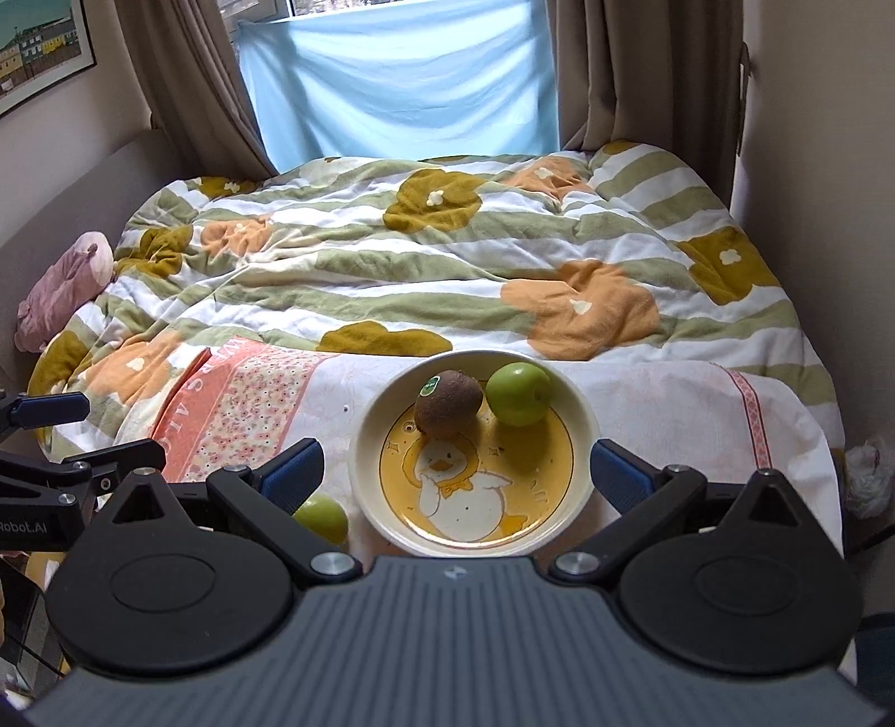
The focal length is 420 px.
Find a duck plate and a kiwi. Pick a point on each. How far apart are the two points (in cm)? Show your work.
Duck plate: pixel (582, 424), depth: about 32.1 cm
Kiwi: pixel (447, 403), depth: about 33.3 cm
Offset in the image plane: about 10.9 cm
Depth offset = 33.3 - 32.1 = 1.2 cm
Distance = sqrt(offset in the image plane^2 + depth offset^2) = sqrt(10.9^2 + 1.2^2) = 11.0 cm
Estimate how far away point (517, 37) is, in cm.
109.7
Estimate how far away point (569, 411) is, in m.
0.34
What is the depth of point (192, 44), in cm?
97.0
